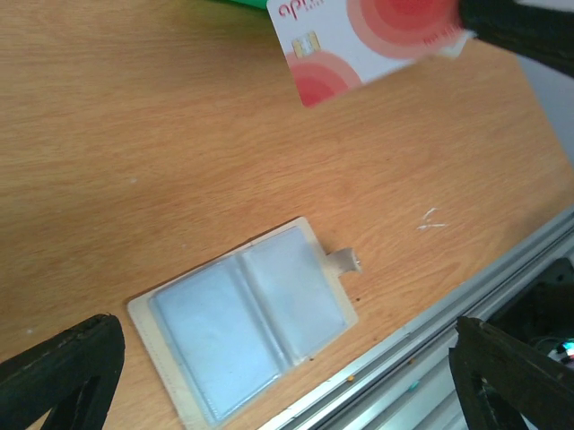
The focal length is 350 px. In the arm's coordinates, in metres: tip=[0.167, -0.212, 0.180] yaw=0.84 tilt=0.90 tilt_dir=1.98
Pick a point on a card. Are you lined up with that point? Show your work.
Card: at (342, 45)
Going straight down, the gripper lands at: (171, 334)
Error right in the image ≈ 0.026 m
Error up in the image ≈ 0.116 m
Image right, in the arm's axes = (cos(yaw), sin(yaw)) = (cos(0.84), sin(0.84)) = (0.667, 0.745)
Image up, in the arm's axes = (-sin(yaw), cos(yaw)) = (-0.745, 0.667)
Move = error right * image right + error up * image up = 0.026 * (0.667, 0.745) + 0.116 * (-0.745, 0.667) = (-0.069, 0.097) m
Goal = tip + move = (0.167, -0.212) + (-0.069, 0.097) = (0.098, -0.115) m
Distance to move = sqrt((-0.069)^2 + 0.097^2) = 0.119 m
Lined up (within 0.02 m)? 0.119 >= 0.02, so no
